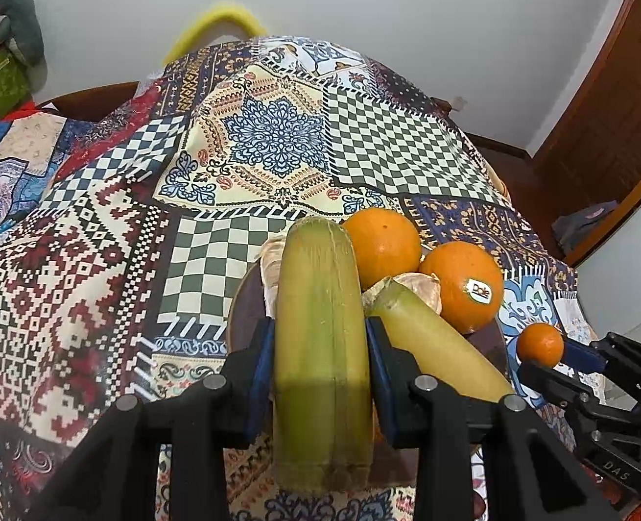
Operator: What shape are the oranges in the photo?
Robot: They are round, like balls.
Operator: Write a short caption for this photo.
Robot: Robot gripper over a plate of fruit
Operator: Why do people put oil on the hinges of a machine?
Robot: Oil reduces friction, so the parts move smoothly and wear out more slowly.
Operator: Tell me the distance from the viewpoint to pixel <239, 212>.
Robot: approximately 0.235 metres
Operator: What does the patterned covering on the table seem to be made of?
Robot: It seems to be made of fabric.
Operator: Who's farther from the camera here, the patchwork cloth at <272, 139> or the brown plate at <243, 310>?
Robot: the patchwork cloth
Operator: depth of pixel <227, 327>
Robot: approximately 0.165 metres
